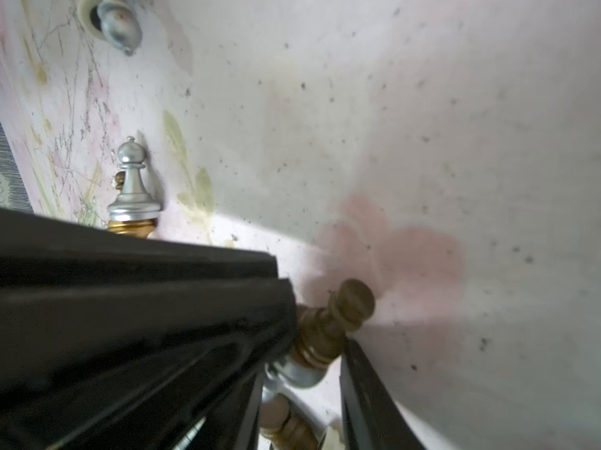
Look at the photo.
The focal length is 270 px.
The silver pawn at [131, 177] lies ahead of the gripper tips, along the gripper axis, by 3 inches.
The distance between the lens and the silver bishop at [113, 14] is 4 inches.
The lateral and vertical move bringing the gripper in line with the silver bishop at [113, 14] is 3 inches left and 4 inches up.
Measured sideways from the fingers, the position of the silver pawn at [131, 177] is 4 inches left.
Going by the hand-eye camera, the hand must shift toward the silver pawn at [131, 177] up.
